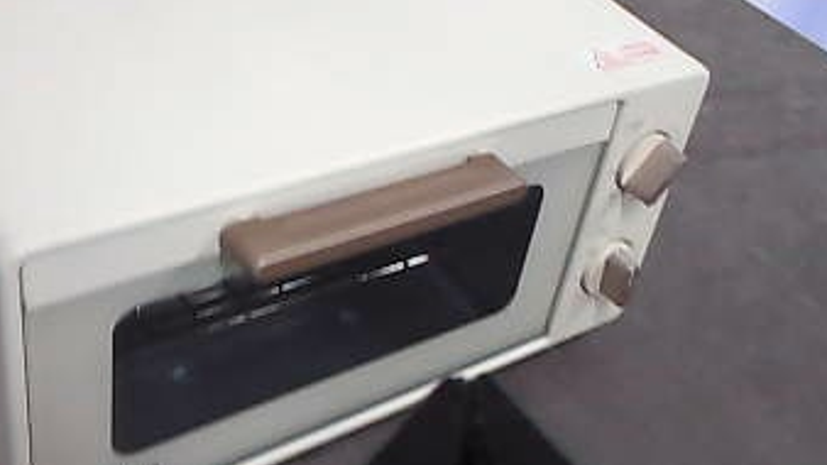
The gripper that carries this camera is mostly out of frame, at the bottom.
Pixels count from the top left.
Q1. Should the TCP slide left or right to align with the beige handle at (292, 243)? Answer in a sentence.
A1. To center on the beige handle at (292, 243), the arm must translate left.

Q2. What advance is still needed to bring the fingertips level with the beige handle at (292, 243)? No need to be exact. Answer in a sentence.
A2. Looking down the gripper's axis, the fingertips are behind the beige handle at (292, 243) by 0.29 meters.

